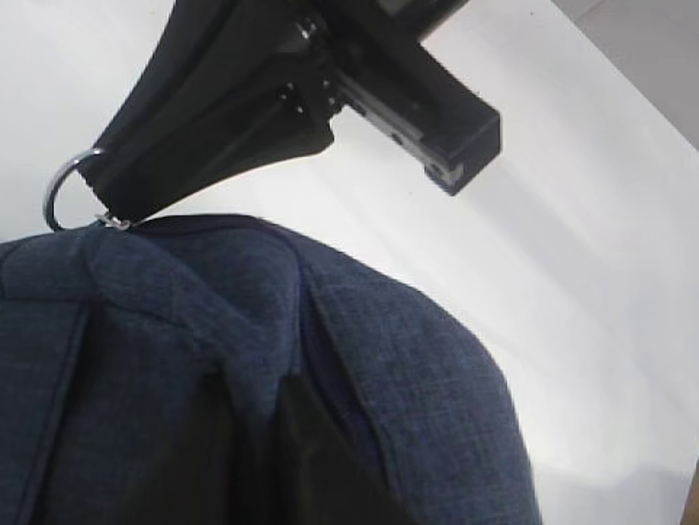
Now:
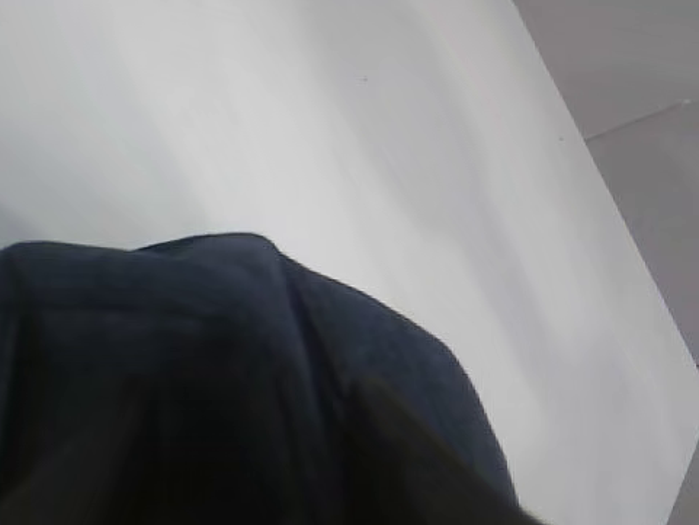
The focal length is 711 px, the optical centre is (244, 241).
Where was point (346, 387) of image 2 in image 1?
on the gripper
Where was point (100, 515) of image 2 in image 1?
on the gripper
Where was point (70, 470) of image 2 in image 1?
on the gripper
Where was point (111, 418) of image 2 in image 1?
on the gripper
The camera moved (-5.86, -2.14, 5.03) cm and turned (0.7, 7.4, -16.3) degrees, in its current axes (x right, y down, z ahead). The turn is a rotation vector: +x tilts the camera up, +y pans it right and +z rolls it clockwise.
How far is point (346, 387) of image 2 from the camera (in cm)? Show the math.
Same point in image 1: it moves with the camera, so can't triangulate
Depth ≈ 11.0 cm
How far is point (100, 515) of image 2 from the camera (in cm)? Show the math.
Same point in image 1: it moves with the camera, so can't triangulate
Depth ≈ 8.1 cm
